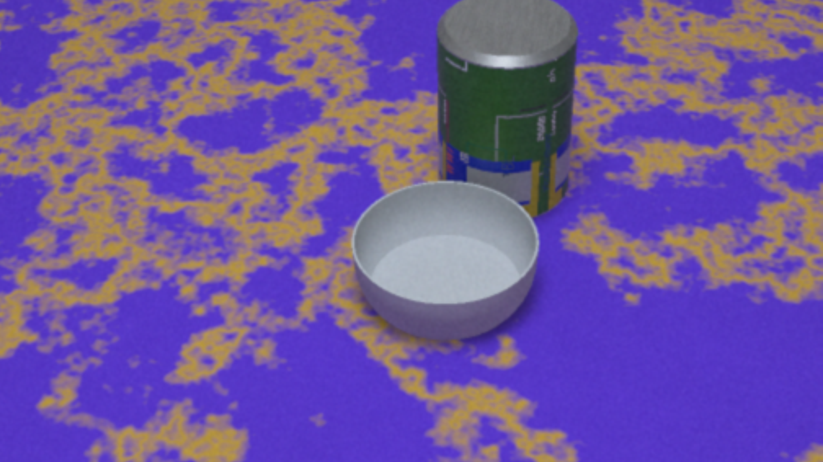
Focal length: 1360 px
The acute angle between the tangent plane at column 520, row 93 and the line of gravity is 0°.
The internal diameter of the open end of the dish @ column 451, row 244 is 3.7 in.
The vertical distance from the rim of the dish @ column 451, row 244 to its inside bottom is 1.2 in.
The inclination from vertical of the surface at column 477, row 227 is 24°.
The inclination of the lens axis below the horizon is 40°.
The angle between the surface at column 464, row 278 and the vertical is 90°.
